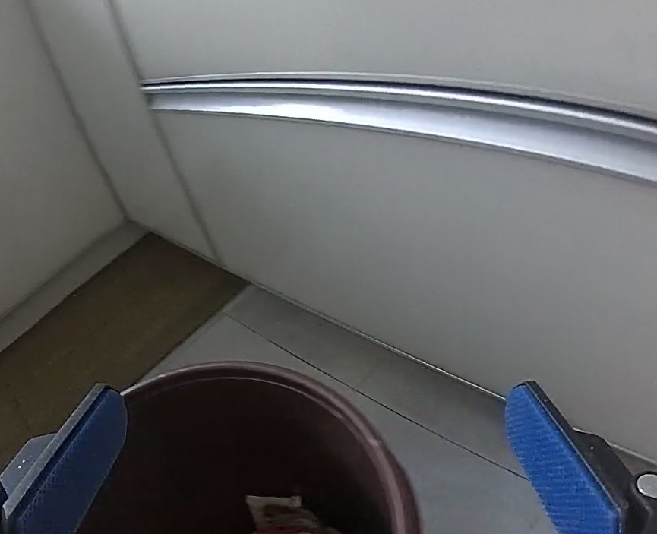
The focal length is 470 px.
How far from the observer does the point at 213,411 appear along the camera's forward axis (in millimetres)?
320

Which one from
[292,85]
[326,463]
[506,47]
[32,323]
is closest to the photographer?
[506,47]

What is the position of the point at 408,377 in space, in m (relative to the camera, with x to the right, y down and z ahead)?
(0.106, 0.146, 0.605)

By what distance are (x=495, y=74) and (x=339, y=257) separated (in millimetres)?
275

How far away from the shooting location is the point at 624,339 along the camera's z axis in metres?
0.293

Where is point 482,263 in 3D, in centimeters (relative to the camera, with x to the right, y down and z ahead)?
(11.9, -0.3, 35.1)

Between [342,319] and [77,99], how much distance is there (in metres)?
0.658

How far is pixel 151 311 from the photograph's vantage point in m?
0.840

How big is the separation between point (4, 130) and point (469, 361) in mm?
885

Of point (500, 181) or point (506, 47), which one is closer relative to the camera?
point (506, 47)

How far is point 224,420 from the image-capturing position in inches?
12.81

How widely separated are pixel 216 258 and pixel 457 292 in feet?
1.487

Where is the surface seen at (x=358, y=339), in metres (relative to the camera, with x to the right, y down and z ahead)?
(0.043, 0.105, 0.675)

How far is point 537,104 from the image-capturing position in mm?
240

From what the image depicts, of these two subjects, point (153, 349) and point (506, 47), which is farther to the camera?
point (153, 349)

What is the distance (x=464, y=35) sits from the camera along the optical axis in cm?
24.5

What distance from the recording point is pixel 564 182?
259mm

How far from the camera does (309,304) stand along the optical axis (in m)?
0.607

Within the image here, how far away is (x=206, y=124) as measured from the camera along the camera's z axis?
1.642ft

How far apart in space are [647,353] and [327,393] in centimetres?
23.6

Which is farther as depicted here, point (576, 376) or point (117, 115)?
point (117, 115)

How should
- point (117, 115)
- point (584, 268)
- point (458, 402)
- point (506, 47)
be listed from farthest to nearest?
point (117, 115) → point (458, 402) → point (584, 268) → point (506, 47)

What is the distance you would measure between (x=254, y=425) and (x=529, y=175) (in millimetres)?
255
